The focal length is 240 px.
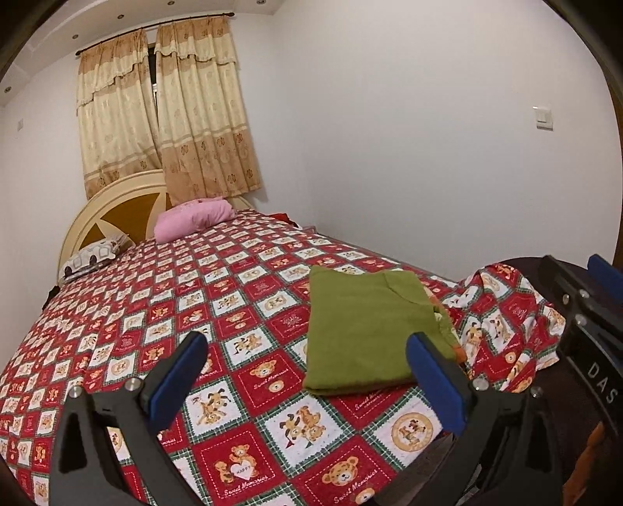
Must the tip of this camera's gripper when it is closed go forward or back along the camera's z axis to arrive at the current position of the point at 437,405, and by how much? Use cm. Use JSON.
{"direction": "back", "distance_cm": 6.1}

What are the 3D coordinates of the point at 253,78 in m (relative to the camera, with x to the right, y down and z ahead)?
(-0.455, -1.670, 1.605)

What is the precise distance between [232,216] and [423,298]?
128.0 cm

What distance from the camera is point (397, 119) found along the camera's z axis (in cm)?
111.0

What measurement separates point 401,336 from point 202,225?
1310 millimetres

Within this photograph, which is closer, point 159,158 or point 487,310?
point 487,310

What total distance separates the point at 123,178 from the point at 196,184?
61.9cm

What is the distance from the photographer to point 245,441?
0.212 metres

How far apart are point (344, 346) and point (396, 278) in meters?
0.191

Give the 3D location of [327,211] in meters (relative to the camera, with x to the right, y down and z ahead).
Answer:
(0.210, -0.480, 2.077)

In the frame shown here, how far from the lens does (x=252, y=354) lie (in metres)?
0.350

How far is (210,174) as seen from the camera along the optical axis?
1.642m

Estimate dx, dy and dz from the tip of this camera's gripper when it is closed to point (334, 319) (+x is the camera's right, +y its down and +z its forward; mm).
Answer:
(42, 40, 186)

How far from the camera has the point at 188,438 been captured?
21.3 centimetres

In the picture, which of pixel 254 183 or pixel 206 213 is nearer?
pixel 206 213

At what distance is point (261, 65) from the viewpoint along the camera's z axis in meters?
1.592

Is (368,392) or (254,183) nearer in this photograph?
(368,392)

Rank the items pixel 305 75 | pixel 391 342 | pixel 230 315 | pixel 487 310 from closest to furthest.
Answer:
pixel 391 342, pixel 487 310, pixel 230 315, pixel 305 75

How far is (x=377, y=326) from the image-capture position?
0.940 ft

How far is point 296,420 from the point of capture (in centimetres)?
23.4

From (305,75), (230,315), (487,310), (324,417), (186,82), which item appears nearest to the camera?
(324,417)

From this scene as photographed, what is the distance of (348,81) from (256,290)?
153.5 cm

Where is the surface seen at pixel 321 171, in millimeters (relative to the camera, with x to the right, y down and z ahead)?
(147, -797, 1913)

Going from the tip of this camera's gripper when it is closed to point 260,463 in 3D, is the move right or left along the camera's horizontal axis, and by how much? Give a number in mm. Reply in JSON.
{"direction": "left", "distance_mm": 47}

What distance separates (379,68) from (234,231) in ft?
4.231

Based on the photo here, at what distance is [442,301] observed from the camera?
0.382m

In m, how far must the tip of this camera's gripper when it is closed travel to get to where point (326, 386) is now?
0.154
